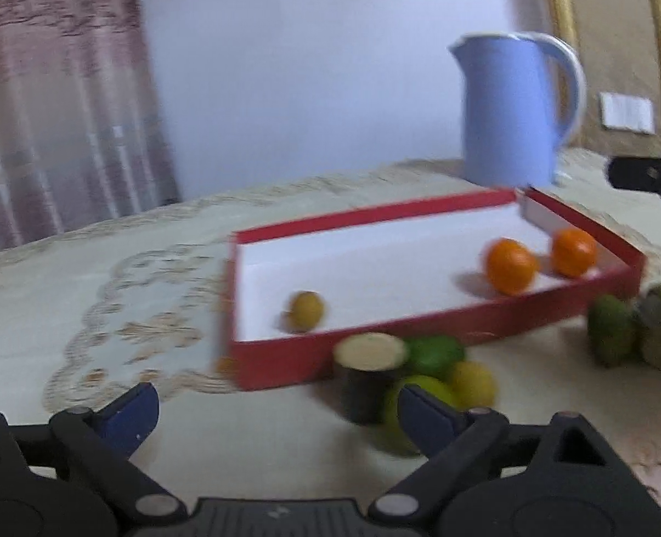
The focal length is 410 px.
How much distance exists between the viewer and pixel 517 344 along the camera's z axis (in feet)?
0.760

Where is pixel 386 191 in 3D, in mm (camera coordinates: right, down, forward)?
(81, -110, 576)

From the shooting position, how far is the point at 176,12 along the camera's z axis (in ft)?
3.456

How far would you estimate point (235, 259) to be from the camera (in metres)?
0.323

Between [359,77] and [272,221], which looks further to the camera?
[359,77]

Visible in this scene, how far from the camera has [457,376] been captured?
18.2 cm

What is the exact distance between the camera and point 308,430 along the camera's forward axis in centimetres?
18.9

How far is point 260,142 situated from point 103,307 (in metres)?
0.975

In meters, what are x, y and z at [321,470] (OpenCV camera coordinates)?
(-0.002, 0.089, 0.165)

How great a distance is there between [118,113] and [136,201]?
29.6 cm

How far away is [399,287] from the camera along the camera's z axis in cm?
31.0

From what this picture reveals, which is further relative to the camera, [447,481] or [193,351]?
[193,351]

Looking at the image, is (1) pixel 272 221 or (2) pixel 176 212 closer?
(1) pixel 272 221

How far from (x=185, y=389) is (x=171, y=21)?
1.282 metres

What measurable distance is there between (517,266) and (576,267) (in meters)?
0.074

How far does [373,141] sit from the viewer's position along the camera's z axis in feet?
3.776

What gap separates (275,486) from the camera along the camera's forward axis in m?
0.158
